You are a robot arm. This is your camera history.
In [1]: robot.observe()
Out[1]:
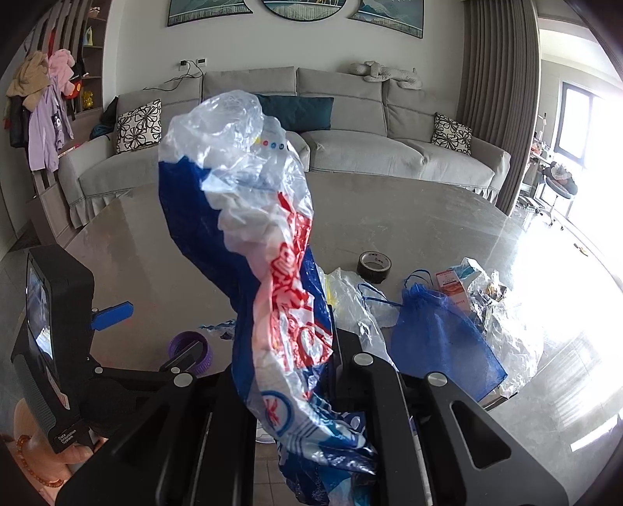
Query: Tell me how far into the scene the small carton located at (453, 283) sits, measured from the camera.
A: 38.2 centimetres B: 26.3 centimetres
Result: B: 26.3 centimetres
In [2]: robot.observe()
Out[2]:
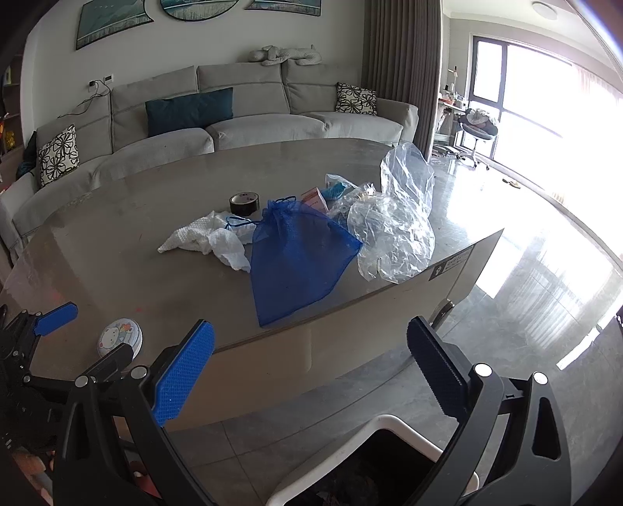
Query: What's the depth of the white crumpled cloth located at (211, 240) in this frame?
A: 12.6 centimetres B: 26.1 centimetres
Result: B: 26.1 centimetres
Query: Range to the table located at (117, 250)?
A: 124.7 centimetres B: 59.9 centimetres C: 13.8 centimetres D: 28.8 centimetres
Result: D: 28.8 centimetres
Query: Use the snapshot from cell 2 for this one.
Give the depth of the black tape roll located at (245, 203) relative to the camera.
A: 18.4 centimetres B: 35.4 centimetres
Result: B: 35.4 centimetres
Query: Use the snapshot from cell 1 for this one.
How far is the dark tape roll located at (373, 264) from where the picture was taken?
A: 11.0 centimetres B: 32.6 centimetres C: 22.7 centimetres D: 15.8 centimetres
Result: B: 32.6 centimetres
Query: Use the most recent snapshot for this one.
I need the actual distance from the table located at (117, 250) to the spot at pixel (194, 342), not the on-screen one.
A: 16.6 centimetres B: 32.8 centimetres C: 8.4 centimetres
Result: B: 32.8 centimetres
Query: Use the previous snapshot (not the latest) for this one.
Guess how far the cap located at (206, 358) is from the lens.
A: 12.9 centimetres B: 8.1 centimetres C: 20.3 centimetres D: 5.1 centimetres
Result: C: 20.3 centimetres
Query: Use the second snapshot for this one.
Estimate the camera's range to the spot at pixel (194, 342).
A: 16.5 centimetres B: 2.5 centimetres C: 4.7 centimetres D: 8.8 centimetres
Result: D: 8.8 centimetres
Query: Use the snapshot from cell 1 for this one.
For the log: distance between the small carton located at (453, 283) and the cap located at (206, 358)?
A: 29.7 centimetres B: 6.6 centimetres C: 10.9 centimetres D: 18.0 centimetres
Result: A: 29.7 centimetres
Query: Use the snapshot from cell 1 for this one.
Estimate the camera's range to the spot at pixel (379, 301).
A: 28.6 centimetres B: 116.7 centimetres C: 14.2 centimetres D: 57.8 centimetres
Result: A: 28.6 centimetres
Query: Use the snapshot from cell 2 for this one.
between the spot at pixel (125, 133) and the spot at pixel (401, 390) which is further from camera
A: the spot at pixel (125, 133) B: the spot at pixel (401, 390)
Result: A: the spot at pixel (125, 133)
